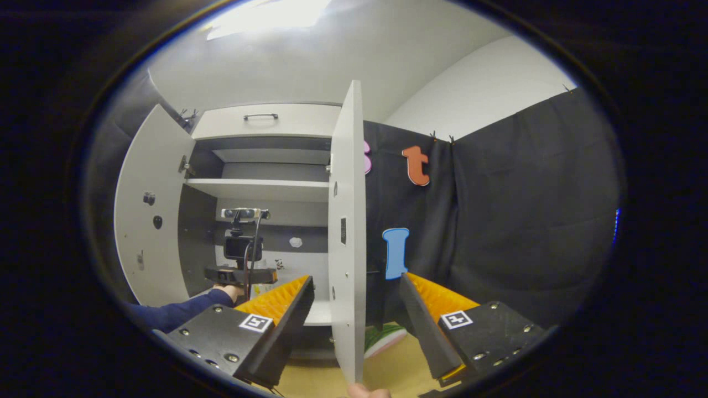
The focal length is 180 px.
* **camera depth of the spot at (x=218, y=205):** 63 cm
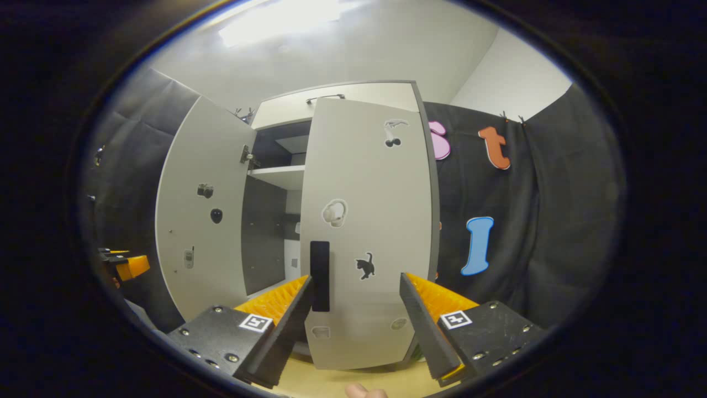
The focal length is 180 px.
* **camera depth of the spot at (x=232, y=214):** 39 cm
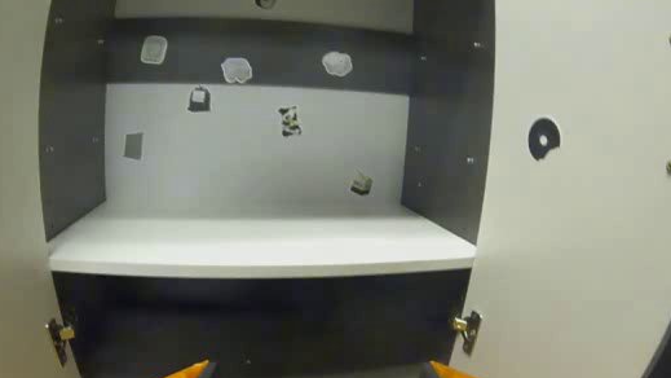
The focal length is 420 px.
* **camera depth of the cabinet at (x=270, y=108):** 61 cm
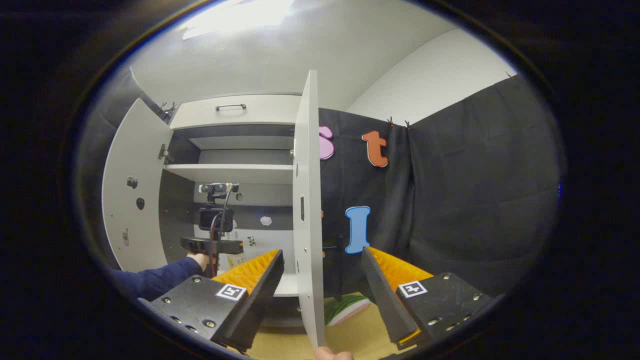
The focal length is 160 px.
* **camera depth of the spot at (x=312, y=264):** 18 cm
